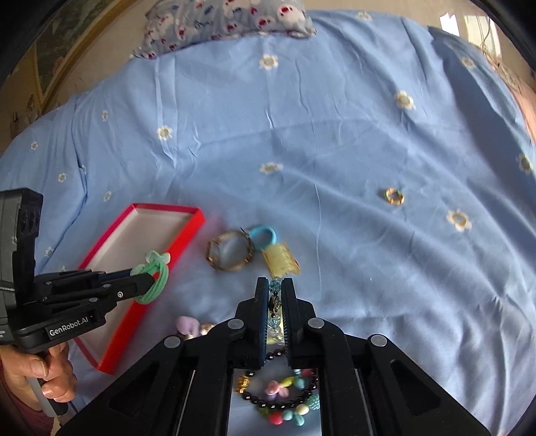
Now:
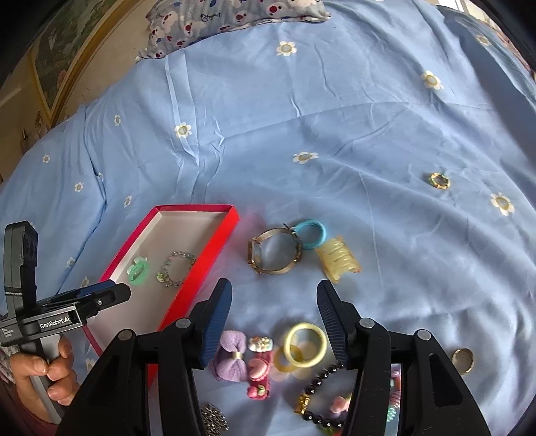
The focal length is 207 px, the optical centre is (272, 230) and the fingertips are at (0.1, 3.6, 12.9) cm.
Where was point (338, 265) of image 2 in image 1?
[279, 266]
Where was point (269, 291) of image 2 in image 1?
[222, 285]
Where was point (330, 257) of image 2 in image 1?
[273, 259]
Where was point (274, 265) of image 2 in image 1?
[229, 263]
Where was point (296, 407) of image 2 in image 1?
[236, 386]
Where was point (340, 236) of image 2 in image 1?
[285, 242]
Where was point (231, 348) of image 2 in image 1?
[186, 331]
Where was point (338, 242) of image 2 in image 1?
[282, 247]
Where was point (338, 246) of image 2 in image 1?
[282, 250]
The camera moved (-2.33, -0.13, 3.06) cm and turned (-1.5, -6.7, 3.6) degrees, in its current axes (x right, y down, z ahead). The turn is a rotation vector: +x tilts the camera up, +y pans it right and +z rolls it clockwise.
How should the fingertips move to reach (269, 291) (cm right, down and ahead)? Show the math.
Same point in image 1: (222, 285)
Lens distortion: too large to triangulate
Depth: about 19.9 cm
Right of the camera: about -0.3 cm
Down from the camera: about 6.1 cm
From the fingertips = (right, down, depth) - fingertips = (-0.3, 6.1, 19.9) - (0.1, 3.6, 12.9) = (-0.4, 2.5, 7.0) cm
Would closing now pinch that exact spot? no
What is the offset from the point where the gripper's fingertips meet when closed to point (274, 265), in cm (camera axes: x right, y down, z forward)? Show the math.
Same point in image 1: (229, 263)
Lens distortion: too large to triangulate
Depth: about 21.9 cm
Right of the camera = (x - centre x) * depth / focal length = (274 - 272) * 21.9 / 207 = 0.2 cm
Down from the camera = (y - centre y) * depth / focal length = (265 - 230) * 21.9 / 207 = 3.7 cm
From the fingertips = (right, down, depth) - fingertips = (0.2, 3.7, 21.9) - (0.1, 3.6, 12.9) = (0.1, 0.1, 9.0) cm
Would closing now pinch that exact spot? no
